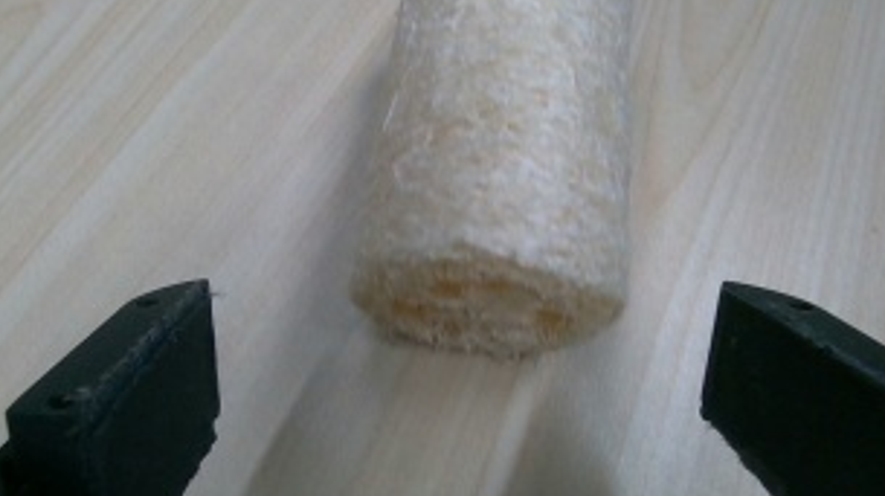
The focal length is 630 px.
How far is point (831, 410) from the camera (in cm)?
7.2
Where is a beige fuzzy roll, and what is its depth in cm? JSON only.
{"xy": [494, 245], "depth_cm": 8.8}
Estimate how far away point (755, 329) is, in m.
0.083
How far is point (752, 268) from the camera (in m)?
0.143
